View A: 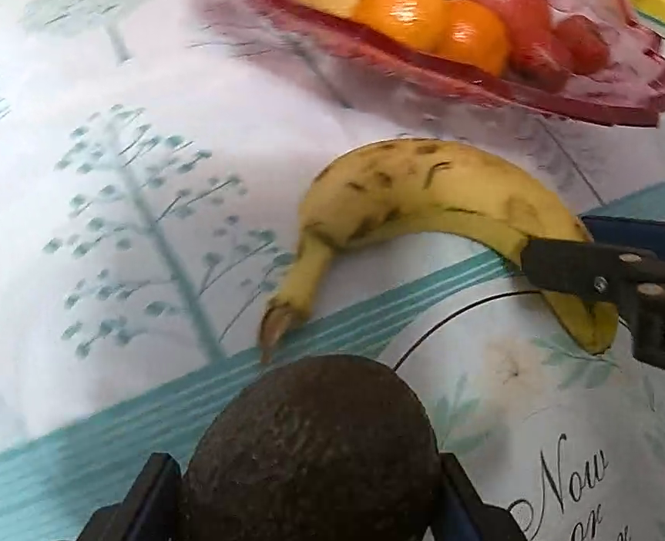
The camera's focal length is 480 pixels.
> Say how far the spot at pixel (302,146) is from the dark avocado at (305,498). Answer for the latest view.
5.8 in.
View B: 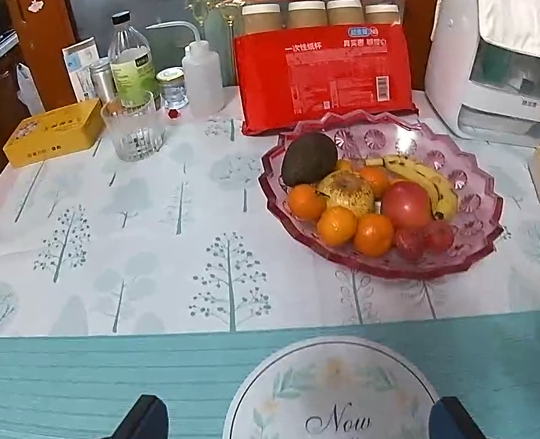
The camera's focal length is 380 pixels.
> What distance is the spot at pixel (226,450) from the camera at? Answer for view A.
3.5 in.
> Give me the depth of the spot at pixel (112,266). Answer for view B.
16.7 in.
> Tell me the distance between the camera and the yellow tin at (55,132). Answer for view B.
22.7 in.
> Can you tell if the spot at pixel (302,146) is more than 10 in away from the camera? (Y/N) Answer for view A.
N.
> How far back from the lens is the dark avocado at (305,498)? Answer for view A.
3.2 in.
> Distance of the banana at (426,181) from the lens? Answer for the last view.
17.0 in.
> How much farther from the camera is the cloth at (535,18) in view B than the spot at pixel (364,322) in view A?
9.4 in.
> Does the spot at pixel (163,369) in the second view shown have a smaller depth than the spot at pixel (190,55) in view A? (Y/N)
N.
